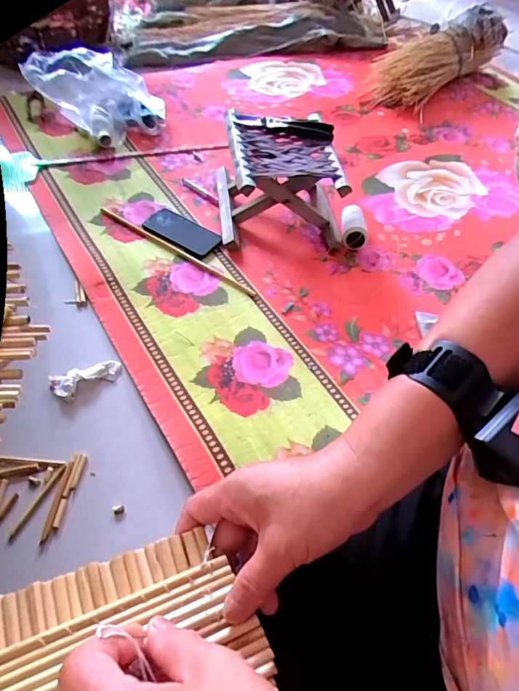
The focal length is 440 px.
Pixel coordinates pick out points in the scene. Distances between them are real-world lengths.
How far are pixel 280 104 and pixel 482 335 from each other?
49.03 inches

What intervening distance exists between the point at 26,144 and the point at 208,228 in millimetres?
552

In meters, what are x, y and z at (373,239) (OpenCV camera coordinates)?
(0.253, -0.235, 0.982)

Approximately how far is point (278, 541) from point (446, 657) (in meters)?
0.131

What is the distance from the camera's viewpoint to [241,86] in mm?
1354

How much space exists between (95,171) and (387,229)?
691 millimetres

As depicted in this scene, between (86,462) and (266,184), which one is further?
(266,184)

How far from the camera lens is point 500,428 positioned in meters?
0.256

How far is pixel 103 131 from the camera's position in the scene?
3.484ft

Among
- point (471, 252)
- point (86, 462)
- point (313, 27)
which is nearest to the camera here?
point (86, 462)

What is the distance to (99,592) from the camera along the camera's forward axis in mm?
266

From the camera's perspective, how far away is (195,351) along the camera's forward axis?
2.464 ft

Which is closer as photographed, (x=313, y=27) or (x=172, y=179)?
(x=172, y=179)

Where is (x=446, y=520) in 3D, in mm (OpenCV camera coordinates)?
(122, 114, 289)

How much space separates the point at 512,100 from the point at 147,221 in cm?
130.6

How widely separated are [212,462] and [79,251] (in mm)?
519

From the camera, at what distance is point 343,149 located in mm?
1205

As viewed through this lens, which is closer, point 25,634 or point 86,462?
point 25,634

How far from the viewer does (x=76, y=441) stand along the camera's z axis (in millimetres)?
641

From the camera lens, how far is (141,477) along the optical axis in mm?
615

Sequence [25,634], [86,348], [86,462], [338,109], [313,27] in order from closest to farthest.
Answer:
[25,634] → [86,462] → [86,348] → [338,109] → [313,27]

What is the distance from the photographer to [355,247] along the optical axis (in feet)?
3.114

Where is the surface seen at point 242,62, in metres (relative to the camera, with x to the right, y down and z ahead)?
(-0.053, -0.884, 1.375)
